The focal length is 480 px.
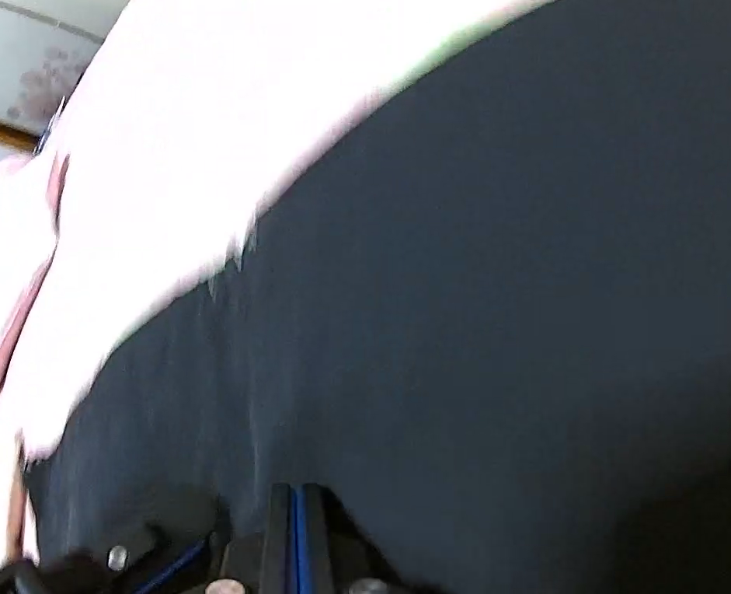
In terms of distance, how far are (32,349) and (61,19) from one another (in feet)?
5.675

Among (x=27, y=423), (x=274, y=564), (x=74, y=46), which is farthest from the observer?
(x=74, y=46)

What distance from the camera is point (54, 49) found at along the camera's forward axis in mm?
1528

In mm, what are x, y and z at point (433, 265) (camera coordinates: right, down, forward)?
(17, -8, 119)

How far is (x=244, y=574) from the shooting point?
0.256 ft

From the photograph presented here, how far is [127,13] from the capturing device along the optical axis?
2.954 feet

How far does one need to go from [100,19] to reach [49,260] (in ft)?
5.189

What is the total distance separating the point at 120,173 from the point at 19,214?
0.404 metres

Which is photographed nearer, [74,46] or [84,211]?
[84,211]

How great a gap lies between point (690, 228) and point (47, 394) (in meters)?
0.528

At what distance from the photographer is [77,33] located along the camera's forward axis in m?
1.516

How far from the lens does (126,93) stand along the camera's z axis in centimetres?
53.1

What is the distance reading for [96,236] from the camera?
15.87 inches

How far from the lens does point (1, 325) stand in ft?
1.891

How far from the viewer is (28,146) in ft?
5.999

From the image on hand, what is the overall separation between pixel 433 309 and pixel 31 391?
55.9 centimetres

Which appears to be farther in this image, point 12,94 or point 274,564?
point 12,94

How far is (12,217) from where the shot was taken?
0.627 meters

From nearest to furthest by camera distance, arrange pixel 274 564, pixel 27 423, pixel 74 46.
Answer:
pixel 274 564, pixel 27 423, pixel 74 46

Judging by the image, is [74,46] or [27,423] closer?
[27,423]

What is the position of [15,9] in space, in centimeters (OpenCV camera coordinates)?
(-132.0, -126.7, 128.5)

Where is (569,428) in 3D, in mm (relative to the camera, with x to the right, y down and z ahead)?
(42, 24, 87)

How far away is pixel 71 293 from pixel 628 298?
0.492m
